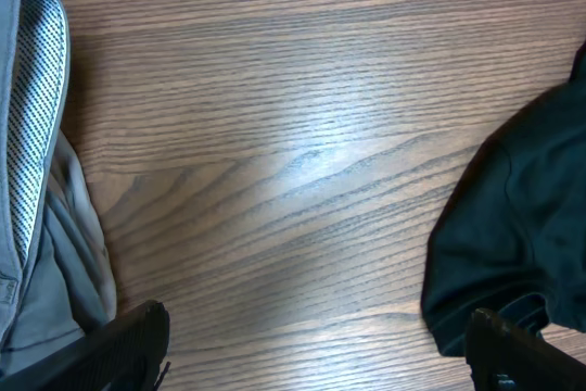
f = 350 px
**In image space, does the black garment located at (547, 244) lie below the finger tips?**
no

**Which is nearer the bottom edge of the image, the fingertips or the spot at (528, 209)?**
the fingertips

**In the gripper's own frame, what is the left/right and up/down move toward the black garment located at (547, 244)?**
17.5 centimeters right and 7.9 centimeters down

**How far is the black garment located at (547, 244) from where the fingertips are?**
approximately 24.6 centimeters

